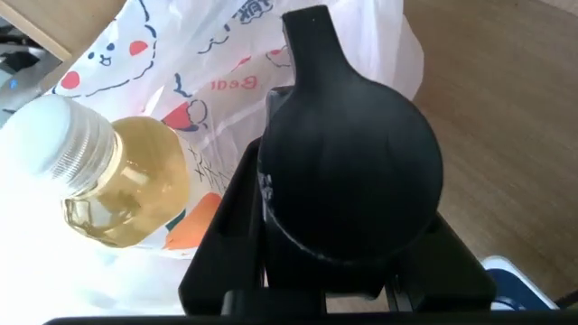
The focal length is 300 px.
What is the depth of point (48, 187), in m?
0.116
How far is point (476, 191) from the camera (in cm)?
22.7
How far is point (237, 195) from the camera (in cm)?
9.3
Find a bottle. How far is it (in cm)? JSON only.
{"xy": [137, 185], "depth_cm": 13.6}
